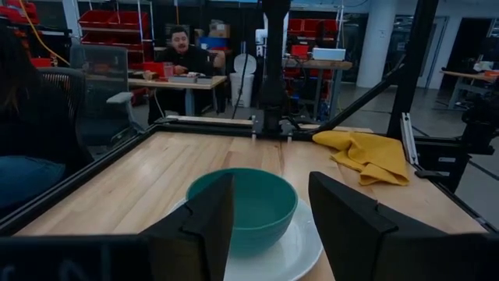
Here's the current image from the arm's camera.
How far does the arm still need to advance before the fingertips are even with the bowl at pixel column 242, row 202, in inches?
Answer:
10.0 inches.
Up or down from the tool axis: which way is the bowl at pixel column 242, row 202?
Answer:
Down.
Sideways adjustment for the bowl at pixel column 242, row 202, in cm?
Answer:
Left 2.5 centimetres.
